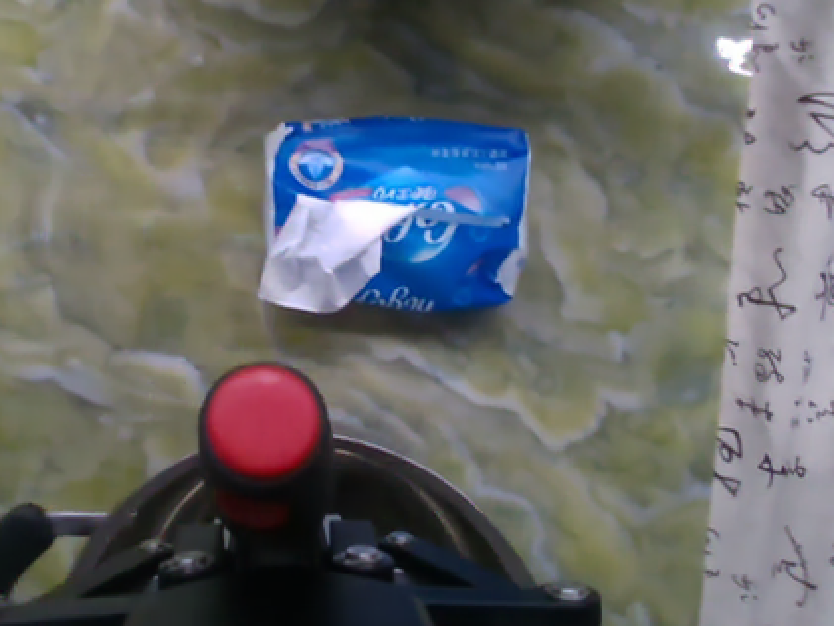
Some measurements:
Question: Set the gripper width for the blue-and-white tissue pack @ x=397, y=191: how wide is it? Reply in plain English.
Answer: The true width of the blue-and-white tissue pack @ x=397, y=191 is 0.141 m.

